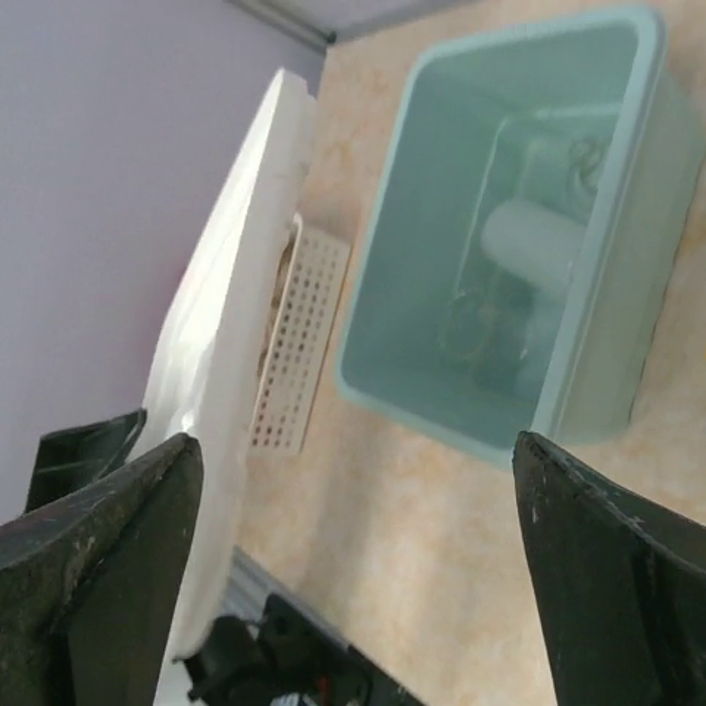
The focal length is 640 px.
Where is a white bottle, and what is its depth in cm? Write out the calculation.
Pixel: (531, 243)
Opposite edges: (516, 277), (549, 211)
Size in the image = √((549 − 516)² + (277 − 211)²) = 74 px
Physical size ≈ 5.8 cm
Depth = focal length × physical size / size in the image = 640 × 5.8 / 74 = 50.2 cm
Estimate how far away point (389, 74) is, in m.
0.77
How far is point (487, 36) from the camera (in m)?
0.45
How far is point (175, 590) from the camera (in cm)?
12.8
